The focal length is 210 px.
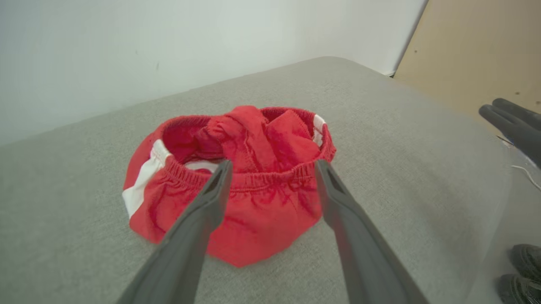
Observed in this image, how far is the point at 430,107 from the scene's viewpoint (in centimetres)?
43.0

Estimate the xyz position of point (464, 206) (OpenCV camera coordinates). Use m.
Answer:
(0.263, 0.061, 0.268)

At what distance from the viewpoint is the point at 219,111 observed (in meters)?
0.34

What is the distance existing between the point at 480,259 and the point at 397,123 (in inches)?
9.16

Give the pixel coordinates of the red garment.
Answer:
(262,211)

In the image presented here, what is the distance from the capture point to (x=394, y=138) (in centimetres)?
33.6

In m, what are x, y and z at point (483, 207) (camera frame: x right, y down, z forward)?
(0.295, 0.063, 0.271)

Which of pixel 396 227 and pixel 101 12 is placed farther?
pixel 101 12

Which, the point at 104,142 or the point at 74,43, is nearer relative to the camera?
the point at 104,142

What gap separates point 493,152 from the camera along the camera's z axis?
1.169 ft

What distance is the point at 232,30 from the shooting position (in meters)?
0.49

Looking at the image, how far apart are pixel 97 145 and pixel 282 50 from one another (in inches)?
20.15

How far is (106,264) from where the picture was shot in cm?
16.9

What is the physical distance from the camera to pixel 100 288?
15.7 centimetres

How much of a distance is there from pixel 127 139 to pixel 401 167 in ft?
1.27

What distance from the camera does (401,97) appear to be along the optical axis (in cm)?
44.0

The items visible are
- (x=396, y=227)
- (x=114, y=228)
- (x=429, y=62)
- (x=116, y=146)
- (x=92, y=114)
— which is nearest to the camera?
(x=114, y=228)

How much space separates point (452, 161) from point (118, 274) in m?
0.46
